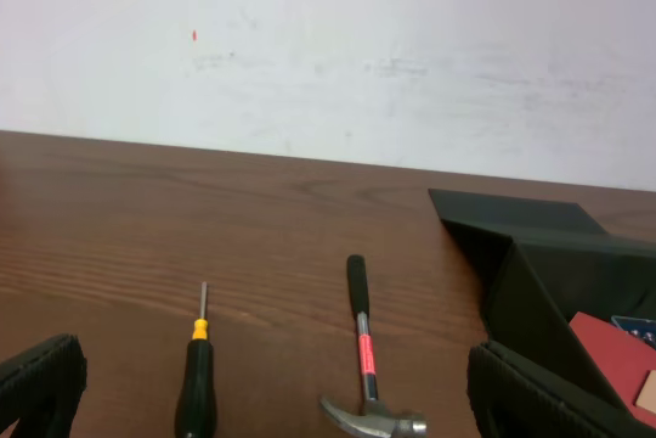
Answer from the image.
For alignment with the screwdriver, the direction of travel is left.
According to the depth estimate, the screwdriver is 241 mm from the camera.
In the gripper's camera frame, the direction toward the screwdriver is down.
